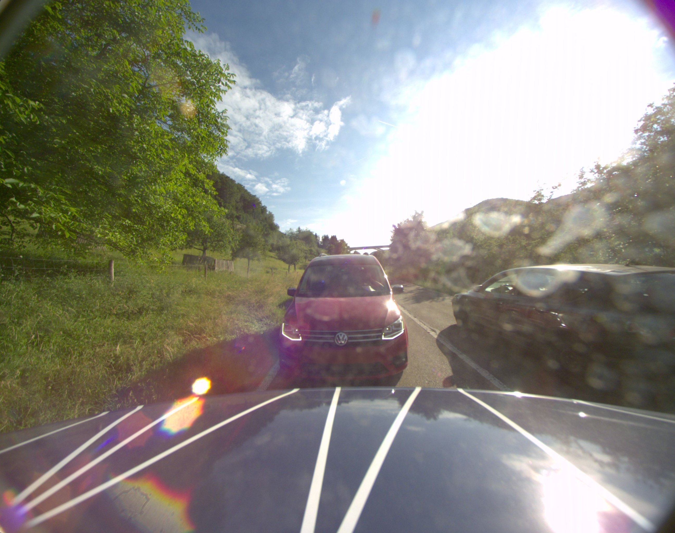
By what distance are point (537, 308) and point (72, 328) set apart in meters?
7.69

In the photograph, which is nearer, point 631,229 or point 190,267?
point 631,229

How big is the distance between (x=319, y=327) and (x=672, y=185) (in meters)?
7.79

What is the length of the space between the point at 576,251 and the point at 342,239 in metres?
59.5

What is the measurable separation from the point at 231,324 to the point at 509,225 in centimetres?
1976

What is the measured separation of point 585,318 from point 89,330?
756cm

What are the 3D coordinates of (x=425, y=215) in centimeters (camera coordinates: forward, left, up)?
(3205, -1171, 728)

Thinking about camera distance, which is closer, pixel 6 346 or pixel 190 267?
pixel 6 346

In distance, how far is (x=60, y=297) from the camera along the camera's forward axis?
483cm

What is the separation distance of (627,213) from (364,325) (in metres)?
6.98

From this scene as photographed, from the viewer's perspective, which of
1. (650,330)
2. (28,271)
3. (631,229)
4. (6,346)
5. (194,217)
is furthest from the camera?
(194,217)

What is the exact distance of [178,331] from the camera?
5.20m

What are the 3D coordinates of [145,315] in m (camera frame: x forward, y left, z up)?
(5.45, 4.44, -1.05)

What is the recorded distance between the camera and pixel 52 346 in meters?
3.72

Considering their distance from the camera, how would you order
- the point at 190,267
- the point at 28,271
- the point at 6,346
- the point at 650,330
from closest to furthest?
the point at 650,330 < the point at 6,346 < the point at 28,271 < the point at 190,267

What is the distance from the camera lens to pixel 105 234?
6513 millimetres

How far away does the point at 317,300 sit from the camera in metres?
4.66

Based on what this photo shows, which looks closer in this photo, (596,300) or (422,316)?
(596,300)

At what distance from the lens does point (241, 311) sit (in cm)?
773

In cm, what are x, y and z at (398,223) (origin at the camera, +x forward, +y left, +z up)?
(3291, -831, 638)

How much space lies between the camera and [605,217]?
22.1ft

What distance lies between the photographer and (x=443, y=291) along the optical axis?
506 inches

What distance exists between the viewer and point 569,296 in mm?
2995
